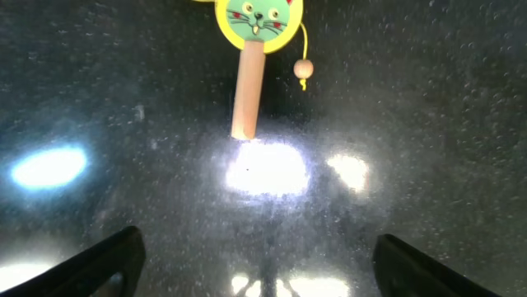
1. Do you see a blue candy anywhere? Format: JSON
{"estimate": false}
